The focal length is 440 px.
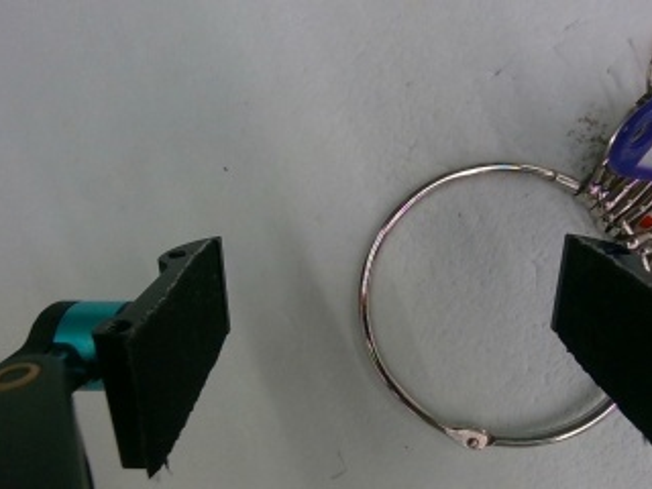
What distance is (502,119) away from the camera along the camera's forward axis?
13.4 centimetres

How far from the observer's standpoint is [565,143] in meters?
0.134

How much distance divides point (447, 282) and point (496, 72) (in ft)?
0.219

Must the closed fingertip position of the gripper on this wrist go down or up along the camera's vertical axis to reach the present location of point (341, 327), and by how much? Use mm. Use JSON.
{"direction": "down", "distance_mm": 19}

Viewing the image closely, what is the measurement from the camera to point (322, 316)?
0.135 m

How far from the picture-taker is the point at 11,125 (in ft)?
0.454

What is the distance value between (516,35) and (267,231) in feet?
0.321

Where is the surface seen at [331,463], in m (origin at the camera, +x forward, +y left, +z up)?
(0.135, -0.002, -0.067)

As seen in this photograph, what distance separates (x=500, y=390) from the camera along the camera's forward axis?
134 mm

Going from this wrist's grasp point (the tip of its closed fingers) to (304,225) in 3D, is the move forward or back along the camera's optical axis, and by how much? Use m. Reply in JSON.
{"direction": "forward", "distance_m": 0.023}

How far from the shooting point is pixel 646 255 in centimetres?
12.6

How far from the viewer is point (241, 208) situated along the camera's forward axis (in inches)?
5.35

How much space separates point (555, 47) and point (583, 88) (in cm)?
1.5

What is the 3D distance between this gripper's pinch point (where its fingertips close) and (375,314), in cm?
2.7

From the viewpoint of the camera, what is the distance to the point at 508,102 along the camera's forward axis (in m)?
0.134

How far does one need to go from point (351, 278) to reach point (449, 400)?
0.158 ft

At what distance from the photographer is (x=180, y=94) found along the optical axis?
137mm

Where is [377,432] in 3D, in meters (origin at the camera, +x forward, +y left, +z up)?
(0.135, -0.016, -0.058)

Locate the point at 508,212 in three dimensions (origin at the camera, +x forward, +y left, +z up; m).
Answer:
(0.134, -0.056, 0.010)

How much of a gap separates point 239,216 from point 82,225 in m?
0.048

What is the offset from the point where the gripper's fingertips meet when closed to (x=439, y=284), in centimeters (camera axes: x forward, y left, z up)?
(2.2, -2.1, -0.6)
